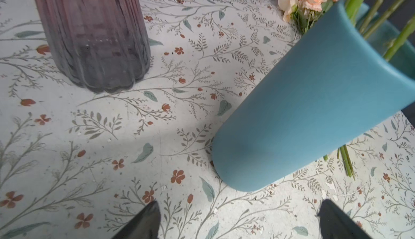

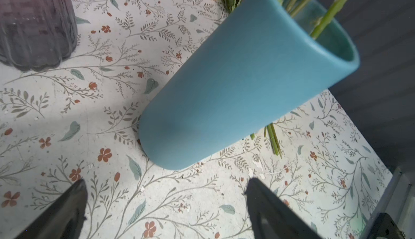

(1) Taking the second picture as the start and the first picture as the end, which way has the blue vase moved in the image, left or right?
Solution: right
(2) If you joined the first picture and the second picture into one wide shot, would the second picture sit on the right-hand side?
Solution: yes
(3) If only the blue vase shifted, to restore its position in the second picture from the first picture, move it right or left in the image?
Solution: left
